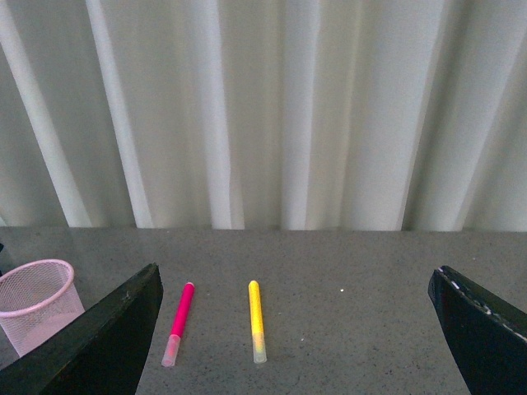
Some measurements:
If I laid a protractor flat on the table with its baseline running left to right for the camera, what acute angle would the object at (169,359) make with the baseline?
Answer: 90 deg
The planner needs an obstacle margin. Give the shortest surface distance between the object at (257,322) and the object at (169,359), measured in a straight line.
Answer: 84 mm
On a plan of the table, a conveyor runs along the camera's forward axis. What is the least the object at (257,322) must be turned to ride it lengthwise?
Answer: 5 deg
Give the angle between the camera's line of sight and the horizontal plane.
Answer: 28 deg
